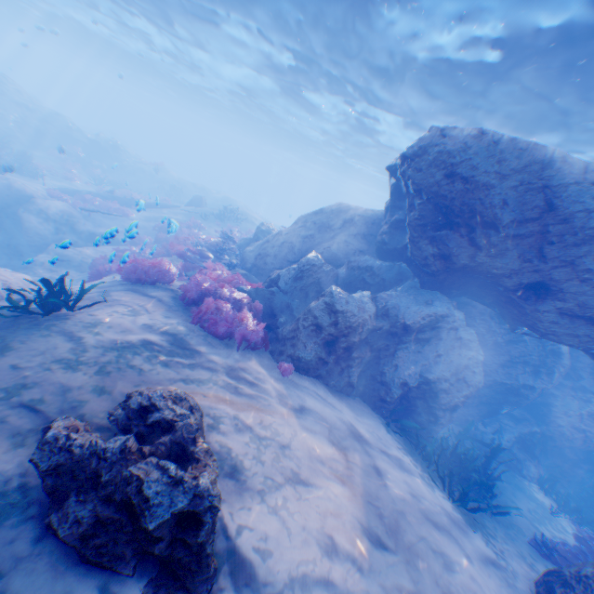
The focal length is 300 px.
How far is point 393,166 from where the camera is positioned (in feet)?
29.2

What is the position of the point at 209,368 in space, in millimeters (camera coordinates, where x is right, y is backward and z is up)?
(-1667, -5676, -1366)

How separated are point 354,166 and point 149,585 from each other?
4366cm

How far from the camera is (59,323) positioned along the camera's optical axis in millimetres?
5804

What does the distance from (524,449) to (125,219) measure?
2473cm

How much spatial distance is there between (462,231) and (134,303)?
818 centimetres

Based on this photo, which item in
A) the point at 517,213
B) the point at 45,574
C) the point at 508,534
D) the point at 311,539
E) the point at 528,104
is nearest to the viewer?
the point at 45,574

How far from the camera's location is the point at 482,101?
13.3m

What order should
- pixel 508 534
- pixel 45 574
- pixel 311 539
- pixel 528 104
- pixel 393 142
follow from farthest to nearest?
pixel 393 142 > pixel 528 104 > pixel 508 534 > pixel 311 539 > pixel 45 574

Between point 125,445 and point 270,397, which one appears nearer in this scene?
point 125,445

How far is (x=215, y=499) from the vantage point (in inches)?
104

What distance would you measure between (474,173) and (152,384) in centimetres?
772

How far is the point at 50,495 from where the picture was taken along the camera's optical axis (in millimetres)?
2724

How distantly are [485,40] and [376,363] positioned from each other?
1130 cm

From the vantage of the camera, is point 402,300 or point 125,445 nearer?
point 125,445

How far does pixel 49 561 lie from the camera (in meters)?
2.57

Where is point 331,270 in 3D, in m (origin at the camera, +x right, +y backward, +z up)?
(1.10, -9.52, 0.86)

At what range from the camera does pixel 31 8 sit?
3103 cm

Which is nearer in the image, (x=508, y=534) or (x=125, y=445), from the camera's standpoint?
(x=125, y=445)

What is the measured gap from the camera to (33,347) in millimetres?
4768

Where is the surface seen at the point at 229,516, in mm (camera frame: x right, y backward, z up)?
(-774, -3393, -2500)

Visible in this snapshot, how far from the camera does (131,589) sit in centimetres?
260

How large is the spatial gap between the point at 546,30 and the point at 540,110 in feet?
14.9
